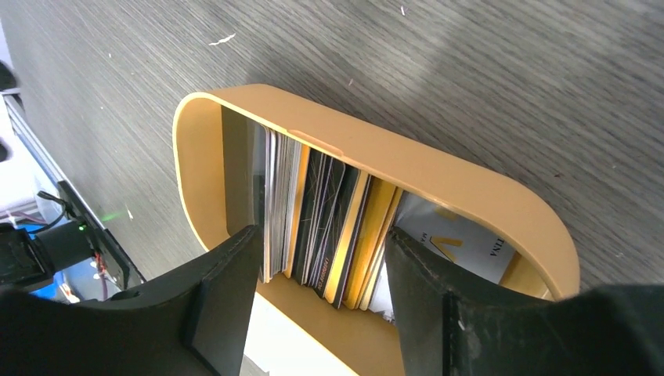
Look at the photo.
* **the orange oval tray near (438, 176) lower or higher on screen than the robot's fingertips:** higher
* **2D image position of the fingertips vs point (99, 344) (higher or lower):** higher
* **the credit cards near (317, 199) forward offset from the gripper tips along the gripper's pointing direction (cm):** 1.4
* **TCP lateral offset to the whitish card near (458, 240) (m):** right by 0.053
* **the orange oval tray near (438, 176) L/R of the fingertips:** right
